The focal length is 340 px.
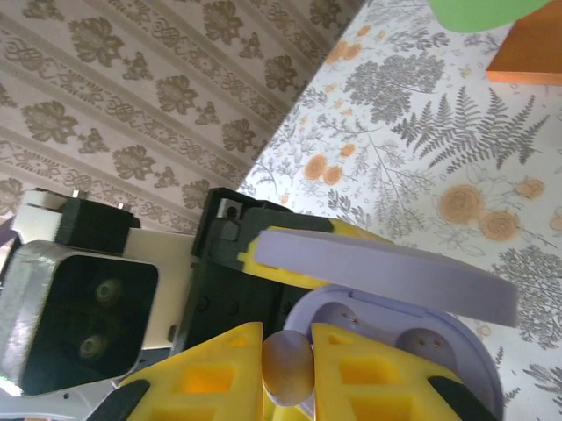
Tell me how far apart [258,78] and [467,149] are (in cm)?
41.3

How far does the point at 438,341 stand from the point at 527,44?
1.187ft

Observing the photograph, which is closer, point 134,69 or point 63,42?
point 63,42

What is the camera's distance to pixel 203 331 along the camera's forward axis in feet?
0.481

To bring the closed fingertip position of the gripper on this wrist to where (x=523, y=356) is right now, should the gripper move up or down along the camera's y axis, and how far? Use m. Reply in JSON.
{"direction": "down", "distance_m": 0.073}

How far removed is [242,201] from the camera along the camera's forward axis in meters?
0.164

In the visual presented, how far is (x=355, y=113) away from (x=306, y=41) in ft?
0.815

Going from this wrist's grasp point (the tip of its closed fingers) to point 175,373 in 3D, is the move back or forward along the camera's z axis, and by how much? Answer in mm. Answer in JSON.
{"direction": "back", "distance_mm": 27}

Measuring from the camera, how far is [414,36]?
459mm

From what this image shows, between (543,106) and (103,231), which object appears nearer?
(103,231)

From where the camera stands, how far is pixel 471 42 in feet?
1.275

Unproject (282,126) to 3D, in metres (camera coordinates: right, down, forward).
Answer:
(-0.002, -0.146, 0.601)

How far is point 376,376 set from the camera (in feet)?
0.236

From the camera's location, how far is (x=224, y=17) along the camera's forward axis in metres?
0.560

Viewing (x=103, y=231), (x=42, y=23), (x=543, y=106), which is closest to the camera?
(x=103, y=231)

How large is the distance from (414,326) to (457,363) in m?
0.012

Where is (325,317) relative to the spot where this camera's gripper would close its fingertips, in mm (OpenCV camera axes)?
(11, -4, 9)

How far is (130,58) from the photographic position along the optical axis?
1.730 ft

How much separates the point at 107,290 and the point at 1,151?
55.4cm

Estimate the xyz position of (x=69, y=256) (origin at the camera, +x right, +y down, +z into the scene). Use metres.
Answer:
(-0.061, 0.013, 0.097)

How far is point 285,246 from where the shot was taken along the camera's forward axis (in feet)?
0.247

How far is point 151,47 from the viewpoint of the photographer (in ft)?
1.748

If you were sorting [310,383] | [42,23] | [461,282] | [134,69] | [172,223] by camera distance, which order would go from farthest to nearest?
1. [172,223]
2. [134,69]
3. [42,23]
4. [310,383]
5. [461,282]

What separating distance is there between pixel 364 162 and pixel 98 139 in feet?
1.405

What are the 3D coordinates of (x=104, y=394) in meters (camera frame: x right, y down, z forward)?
(-0.183, 0.188, 0.345)

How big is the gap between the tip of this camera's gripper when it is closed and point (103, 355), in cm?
6.1

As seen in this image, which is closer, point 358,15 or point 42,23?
point 42,23
